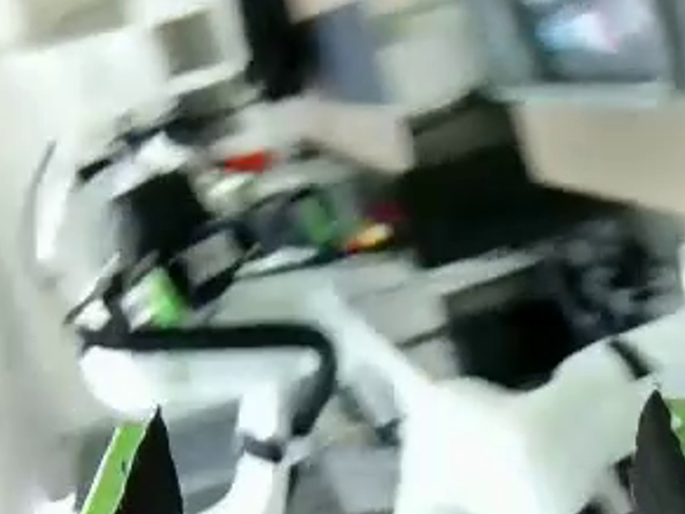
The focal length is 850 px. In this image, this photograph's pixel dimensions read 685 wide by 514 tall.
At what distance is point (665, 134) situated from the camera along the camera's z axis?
70.3 cm

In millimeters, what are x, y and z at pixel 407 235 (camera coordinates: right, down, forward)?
(147, -47, 1969)

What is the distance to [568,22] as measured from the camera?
697mm

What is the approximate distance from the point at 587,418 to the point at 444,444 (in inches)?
5.33

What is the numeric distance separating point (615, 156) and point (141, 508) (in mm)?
745

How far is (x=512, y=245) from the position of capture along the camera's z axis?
78.87 inches

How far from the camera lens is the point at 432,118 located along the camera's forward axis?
2.095m

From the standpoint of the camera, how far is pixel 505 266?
3189 millimetres

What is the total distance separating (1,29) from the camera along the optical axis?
5126mm

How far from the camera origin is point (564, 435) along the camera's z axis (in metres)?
0.738

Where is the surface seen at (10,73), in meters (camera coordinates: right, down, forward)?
(-2.135, -1.155, 5.178)

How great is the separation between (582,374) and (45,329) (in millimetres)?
5164

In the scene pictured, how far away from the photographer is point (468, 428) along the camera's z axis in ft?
2.532

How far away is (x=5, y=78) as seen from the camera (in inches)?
203.61

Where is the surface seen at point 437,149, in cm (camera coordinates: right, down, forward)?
(21.9, -24.7, 196.4)
